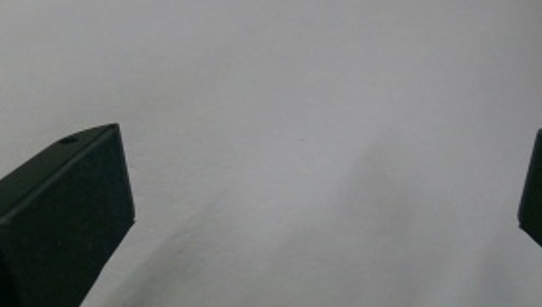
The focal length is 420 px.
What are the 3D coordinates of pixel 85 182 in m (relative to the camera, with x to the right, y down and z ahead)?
(-0.034, 0.005, 0.079)

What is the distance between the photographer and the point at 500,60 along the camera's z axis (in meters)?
0.176

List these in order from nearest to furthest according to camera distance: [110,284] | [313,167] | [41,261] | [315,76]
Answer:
[41,261] < [110,284] < [313,167] < [315,76]

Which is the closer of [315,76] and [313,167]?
[313,167]

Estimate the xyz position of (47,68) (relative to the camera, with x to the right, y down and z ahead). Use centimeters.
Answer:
(-8.0, -3.0, 15.5)

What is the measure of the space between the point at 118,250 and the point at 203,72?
7.1 centimetres

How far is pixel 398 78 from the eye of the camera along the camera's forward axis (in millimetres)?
166

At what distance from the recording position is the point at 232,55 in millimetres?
165

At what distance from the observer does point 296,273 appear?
125 mm

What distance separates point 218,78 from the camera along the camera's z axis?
15.9cm

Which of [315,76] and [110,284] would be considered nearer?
[110,284]

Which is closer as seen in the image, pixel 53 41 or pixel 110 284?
pixel 110 284

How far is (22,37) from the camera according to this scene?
16.1 cm

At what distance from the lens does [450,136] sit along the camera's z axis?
15.4 cm

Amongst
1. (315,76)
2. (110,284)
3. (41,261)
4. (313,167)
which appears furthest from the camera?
(315,76)

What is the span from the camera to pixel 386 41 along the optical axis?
176 mm

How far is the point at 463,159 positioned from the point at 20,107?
0.512 ft

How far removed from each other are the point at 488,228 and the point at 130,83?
13.5 centimetres

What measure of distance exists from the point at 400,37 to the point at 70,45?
132mm

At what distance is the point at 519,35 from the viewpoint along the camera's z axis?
18.5cm

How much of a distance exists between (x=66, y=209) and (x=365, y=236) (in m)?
0.089

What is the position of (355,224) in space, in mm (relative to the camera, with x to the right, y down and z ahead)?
(28, 23, 134)

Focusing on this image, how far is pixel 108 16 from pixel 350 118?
10.4 cm
